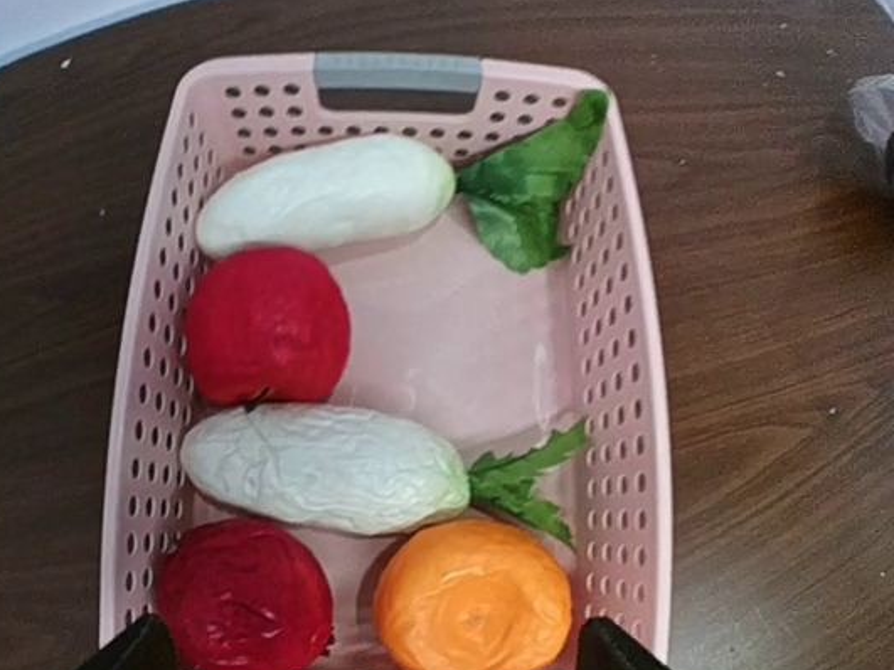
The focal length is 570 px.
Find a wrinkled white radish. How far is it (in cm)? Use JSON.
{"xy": [364, 189], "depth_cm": 25.5}
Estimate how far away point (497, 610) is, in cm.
20.2
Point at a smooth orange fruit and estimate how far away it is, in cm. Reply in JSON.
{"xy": [473, 598], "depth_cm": 20.2}
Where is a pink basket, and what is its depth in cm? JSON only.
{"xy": [480, 350], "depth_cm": 28.6}
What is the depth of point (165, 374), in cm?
23.4
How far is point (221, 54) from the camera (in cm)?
35.0
